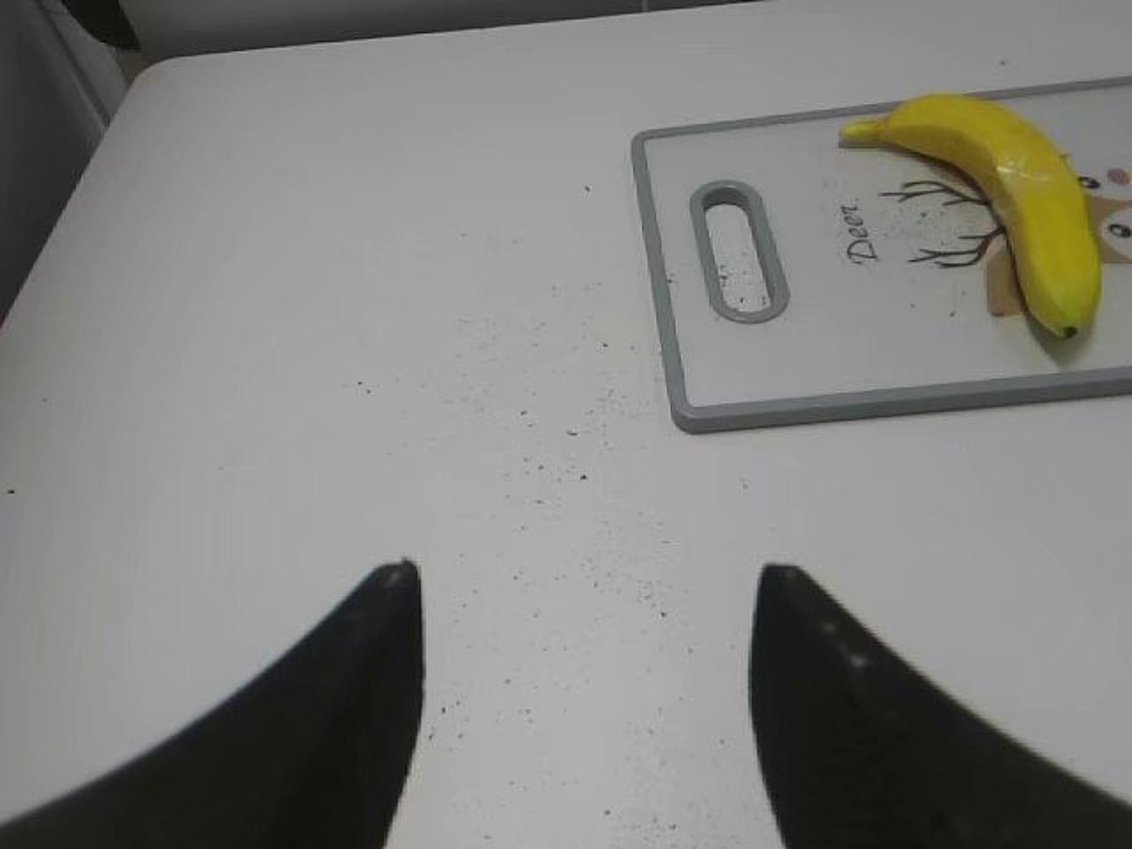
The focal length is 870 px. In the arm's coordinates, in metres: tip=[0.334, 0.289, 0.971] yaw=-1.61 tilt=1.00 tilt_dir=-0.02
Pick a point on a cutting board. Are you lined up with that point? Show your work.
Cutting board: pixel (858, 296)
Spot straight below the gripper: below the picture
Gap right in the picture ≈ 0.132 m
Gap up in the picture ≈ 0.258 m
Picture right, in the arm's axes = (cos(yaw), sin(yaw)) = (cos(-1.61), sin(-1.61)) = (-0.039, -0.999)
Picture up, in the arm's axes = (-sin(yaw), cos(yaw)) = (0.999, -0.039)
Move = gap right × picture right + gap up × picture up = 0.132 × (-0.039, -0.999) + 0.258 × (0.999, -0.039) = (0.253, -0.142) m
Goal = tip + move = (0.334, 0.289) + (0.253, -0.142) = (0.587, 0.147) m
Length of the move = √(0.253² + (-0.142)²) = 0.290 m
Lined up (within 0.02 m)? 0.290 ≥ 0.02, so no
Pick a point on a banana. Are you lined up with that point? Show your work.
Banana: pixel (1028, 181)
Spot straight below the gripper: below the picture
Gap right in the picture ≈ 0.214 m
Gap up in the picture ≈ 0.301 m
Picture right, in the arm's axes = (cos(yaw), sin(yaw)) = (cos(-1.61), sin(-1.61)) = (-0.039, -0.999)
Picture up, in the arm's axes = (-sin(yaw), cos(yaw)) = (0.999, -0.039)
Move = gap right × picture right + gap up × picture up = 0.214 × (-0.039, -0.999) + 0.301 × (0.999, -0.039) = (0.292, -0.226) m
Goal = tip + move = (0.334, 0.289) + (0.292, -0.226) = (0.626, 0.063) m
Length of the move = √(0.292² + (-0.226)²) = 0.369 m
Lined up (within 0.02 m)? 0.369 ≥ 0.02, so no
